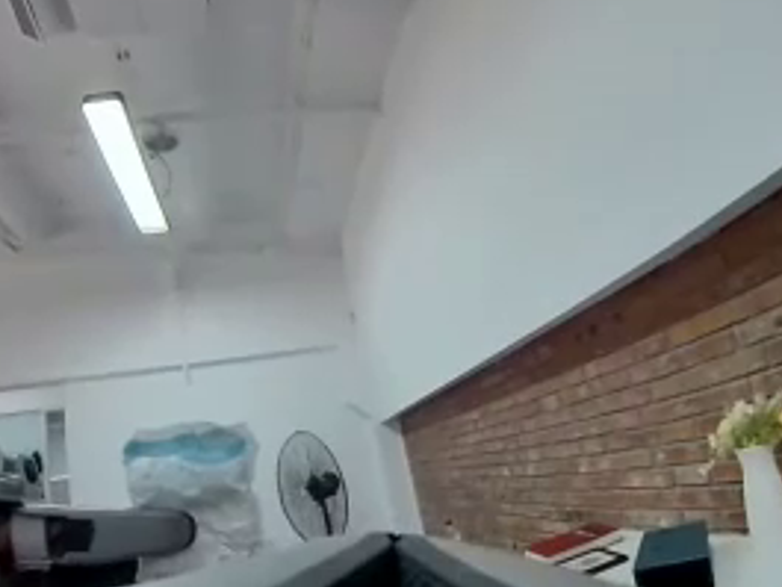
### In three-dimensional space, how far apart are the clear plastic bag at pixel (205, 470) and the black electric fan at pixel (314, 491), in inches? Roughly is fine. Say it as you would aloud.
One hundred ten inches.

